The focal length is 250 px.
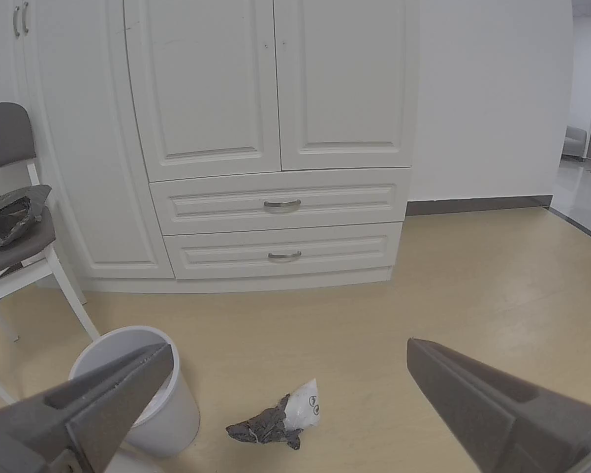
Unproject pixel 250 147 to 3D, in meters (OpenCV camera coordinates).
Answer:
(-0.121, -0.240, 0.662)

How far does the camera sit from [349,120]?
0.65 meters

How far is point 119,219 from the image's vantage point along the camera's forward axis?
0.73 meters

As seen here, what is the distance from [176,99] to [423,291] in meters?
1.03

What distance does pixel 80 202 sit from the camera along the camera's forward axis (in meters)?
0.69

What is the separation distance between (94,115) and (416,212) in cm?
156.6

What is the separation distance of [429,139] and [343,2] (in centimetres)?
94.5

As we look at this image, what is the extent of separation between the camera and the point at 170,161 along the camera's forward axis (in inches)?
25.88

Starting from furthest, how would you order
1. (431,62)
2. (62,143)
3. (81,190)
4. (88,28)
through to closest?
(431,62), (81,190), (62,143), (88,28)

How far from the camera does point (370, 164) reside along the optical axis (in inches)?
27.94

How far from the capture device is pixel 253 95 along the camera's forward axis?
1.944ft

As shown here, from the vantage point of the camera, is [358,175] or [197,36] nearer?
[197,36]

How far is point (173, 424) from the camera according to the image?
1.278 ft

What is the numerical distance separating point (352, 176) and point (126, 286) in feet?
3.03

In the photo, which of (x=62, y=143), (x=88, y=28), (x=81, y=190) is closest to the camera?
(x=88, y=28)

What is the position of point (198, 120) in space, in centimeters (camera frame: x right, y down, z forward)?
(-25.8, -30.8, 60.9)

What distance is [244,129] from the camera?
63.6 centimetres

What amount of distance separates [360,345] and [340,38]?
84.2 centimetres

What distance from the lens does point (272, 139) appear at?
0.66 meters

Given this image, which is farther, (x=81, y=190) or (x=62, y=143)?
(x=81, y=190)

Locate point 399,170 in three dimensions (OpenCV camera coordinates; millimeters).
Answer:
(315, -195, 724)

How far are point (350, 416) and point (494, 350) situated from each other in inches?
19.42
